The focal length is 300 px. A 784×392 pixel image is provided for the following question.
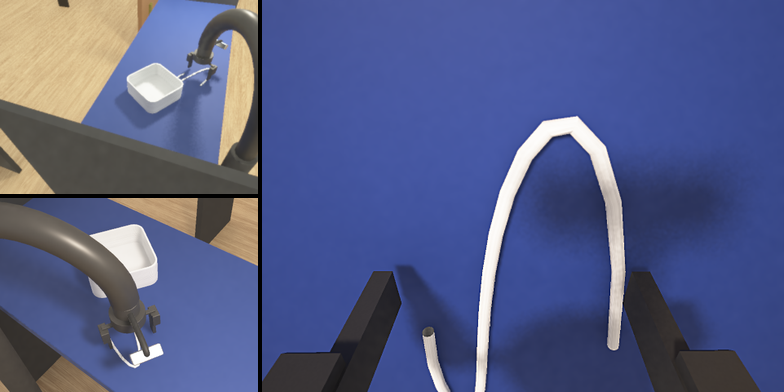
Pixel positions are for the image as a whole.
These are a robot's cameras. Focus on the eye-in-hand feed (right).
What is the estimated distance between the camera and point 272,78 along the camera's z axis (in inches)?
3.98

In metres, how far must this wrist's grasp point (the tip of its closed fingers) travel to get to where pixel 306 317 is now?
0.121

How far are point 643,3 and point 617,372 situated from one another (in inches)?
7.90

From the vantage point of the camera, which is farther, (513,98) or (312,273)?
(312,273)

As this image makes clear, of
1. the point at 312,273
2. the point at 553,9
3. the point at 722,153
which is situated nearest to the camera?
the point at 553,9

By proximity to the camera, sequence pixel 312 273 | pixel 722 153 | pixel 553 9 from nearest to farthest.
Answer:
pixel 553 9 < pixel 722 153 < pixel 312 273

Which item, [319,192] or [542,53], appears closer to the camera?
[542,53]

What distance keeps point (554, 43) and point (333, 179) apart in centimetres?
9.9

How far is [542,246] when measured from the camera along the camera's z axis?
139mm

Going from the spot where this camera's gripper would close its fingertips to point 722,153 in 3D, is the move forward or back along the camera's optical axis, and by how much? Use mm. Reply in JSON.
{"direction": "back", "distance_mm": 23}

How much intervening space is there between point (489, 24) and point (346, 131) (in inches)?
2.52

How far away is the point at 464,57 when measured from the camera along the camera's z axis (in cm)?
9.7

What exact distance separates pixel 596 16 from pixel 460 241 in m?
0.102

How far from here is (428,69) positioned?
0.326 ft

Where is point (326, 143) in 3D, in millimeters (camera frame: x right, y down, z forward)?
(-74, -20, 113)

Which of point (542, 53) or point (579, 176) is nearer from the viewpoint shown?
point (542, 53)

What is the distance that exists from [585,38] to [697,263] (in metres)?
0.115

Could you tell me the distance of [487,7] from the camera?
91 millimetres

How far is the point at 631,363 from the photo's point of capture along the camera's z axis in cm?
18.8

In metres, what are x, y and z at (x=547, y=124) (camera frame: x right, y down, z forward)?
(0.009, -0.025, 0.104)

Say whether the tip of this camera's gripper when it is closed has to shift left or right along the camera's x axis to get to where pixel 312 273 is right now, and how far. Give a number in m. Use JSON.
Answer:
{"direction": "left", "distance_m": 0.100}

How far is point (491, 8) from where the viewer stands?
0.297ft

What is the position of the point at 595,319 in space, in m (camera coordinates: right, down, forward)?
(0.040, 0.068, 0.166)

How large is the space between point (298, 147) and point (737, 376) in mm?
168

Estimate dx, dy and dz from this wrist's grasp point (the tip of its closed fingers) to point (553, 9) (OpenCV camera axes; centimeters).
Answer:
(1.4, -9.8, -4.8)

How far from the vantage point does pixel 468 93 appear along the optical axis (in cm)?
10.3

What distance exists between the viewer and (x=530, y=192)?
0.124 metres
